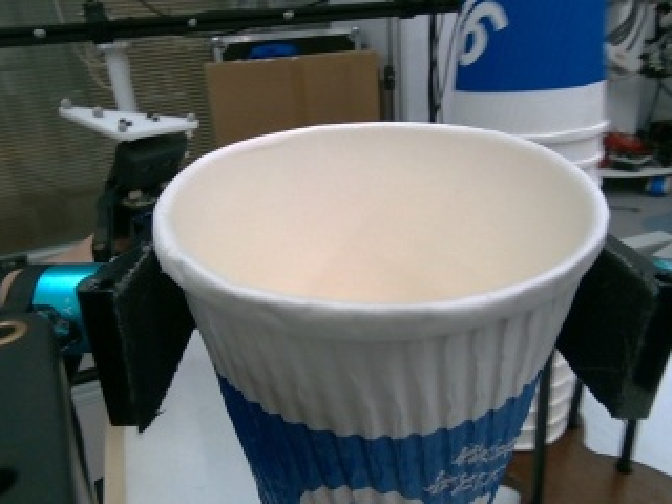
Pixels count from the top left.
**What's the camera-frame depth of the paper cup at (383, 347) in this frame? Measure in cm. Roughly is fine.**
It's 5 cm away.

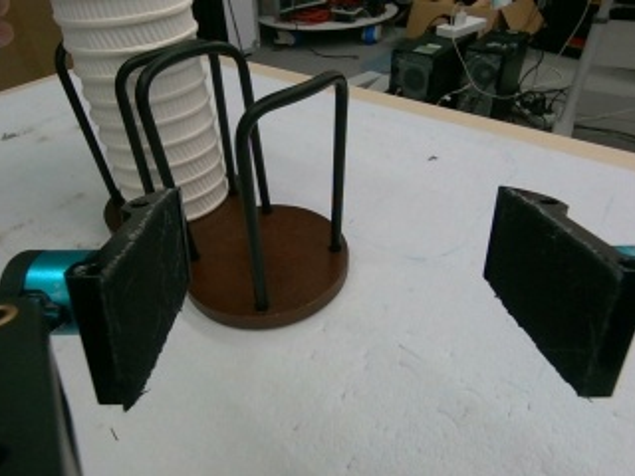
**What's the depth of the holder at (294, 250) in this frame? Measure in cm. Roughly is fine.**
It's 28 cm away.

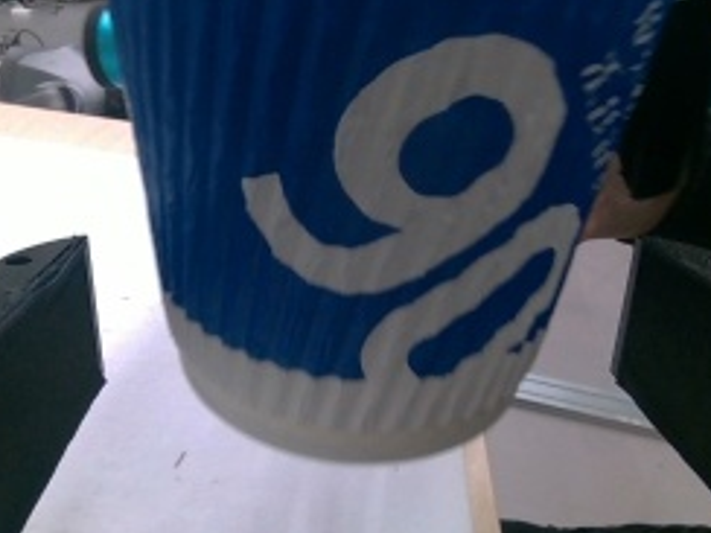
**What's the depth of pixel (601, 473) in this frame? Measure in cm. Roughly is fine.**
It's 116 cm away.

